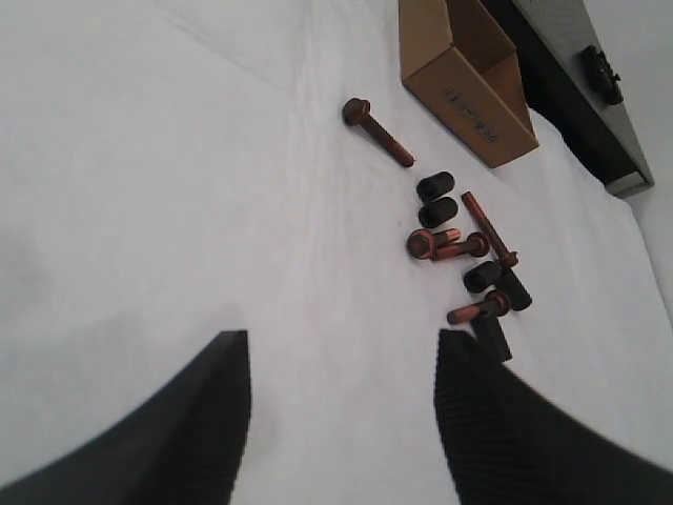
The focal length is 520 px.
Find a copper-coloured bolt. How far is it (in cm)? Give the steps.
Pixel: (508, 258)
Edge pixels: (468, 191), (512, 265)
Span in pixels = sqrt((512 - 468)**2 + (265 - 191)**2) = 86 px
Actual span ~ 7.2 cm
Distance from the camera = focal length * actual span / span in pixels = 520 * 7.2 / 86 = 43.5 cm
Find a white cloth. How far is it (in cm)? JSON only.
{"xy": [192, 195], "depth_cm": 23.3}
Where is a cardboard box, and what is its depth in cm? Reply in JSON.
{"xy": [456, 55], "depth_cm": 41.6}
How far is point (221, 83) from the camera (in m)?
0.28
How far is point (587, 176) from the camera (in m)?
0.81
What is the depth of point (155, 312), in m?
0.20
